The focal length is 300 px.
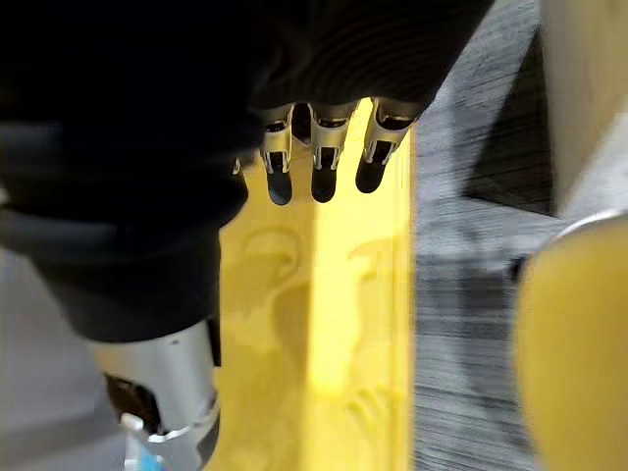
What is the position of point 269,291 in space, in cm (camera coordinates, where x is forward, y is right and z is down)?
(48.5, -5.7, 7.5)

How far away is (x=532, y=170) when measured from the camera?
48.6cm

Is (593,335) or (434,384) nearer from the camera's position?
(593,335)

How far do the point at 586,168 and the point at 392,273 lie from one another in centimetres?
24.0

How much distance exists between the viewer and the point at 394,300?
0.41 m

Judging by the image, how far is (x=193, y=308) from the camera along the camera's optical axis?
0.213 feet

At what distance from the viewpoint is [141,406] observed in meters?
0.07

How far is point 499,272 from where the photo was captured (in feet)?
1.65

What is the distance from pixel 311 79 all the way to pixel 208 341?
0.210 feet

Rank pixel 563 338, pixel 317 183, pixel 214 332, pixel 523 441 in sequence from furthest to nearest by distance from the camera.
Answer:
1. pixel 523 441
2. pixel 563 338
3. pixel 317 183
4. pixel 214 332

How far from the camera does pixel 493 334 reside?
0.50 metres

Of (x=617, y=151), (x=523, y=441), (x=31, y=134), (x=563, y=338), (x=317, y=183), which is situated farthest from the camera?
(x=523, y=441)

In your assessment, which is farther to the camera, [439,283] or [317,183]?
[439,283]

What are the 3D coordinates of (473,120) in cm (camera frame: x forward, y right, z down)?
(54.7, 31.4, -23.3)

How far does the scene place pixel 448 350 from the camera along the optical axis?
0.54m

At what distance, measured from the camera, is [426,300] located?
57.0cm

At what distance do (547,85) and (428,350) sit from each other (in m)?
0.49

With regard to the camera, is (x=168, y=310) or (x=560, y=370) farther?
(x=560, y=370)

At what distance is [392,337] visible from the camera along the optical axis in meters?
0.41

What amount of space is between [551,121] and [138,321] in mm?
629

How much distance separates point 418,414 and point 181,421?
612 millimetres

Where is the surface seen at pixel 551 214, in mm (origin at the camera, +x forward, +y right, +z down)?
(467, 393, -50)
